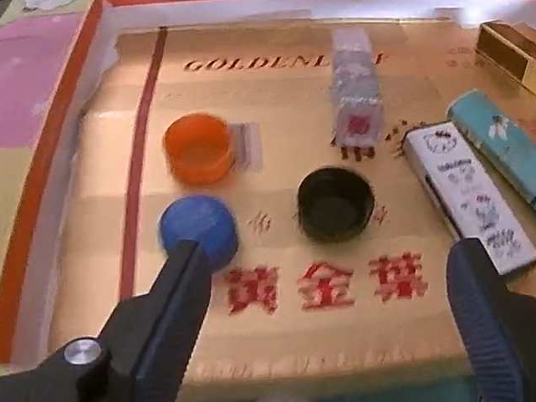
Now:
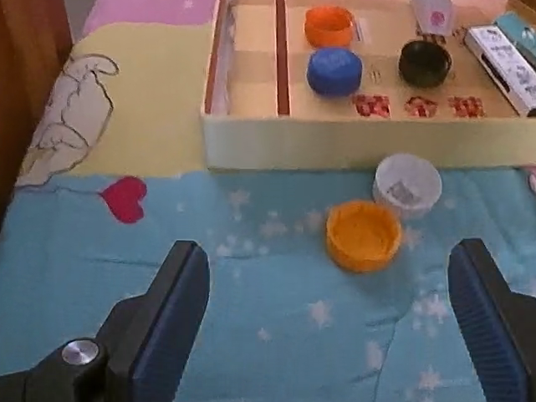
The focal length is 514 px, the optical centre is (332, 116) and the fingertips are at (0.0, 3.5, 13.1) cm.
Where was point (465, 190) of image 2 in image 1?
out of view
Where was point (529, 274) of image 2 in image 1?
out of view
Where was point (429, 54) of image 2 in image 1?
[344, 185]
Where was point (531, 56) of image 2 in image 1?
[501, 167]
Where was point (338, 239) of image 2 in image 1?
out of view
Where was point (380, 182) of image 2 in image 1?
out of view
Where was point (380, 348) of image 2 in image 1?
out of view
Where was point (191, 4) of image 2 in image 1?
[40, 109]
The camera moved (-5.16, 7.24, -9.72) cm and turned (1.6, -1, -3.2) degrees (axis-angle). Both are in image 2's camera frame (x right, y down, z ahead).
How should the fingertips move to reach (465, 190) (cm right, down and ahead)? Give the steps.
Same point in image 1: out of view, so can't triangulate
Depth by eye ≈ 23.7 cm
Right of the camera ≈ 6.3 cm
Down from the camera ≈ 3.5 cm
Offset = (right, down, depth) - fingertips = (6.3, 3.5, 23.7) - (0.0, 3.5, 13.1) = (6.3, 0.0, 10.6) cm
Between the fingers? no
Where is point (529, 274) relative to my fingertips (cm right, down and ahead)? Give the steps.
Same point in image 1: out of view, so can't triangulate
Depth by eye ≈ 20.4 cm
Right of the camera ≈ 8.6 cm
Down from the camera ≈ 6.9 cm
Offset = (right, down, depth) - fingertips = (8.6, 6.9, 20.4) - (0.0, 3.5, 13.1) = (8.6, 3.4, 7.3) cm
Between the fingers? no
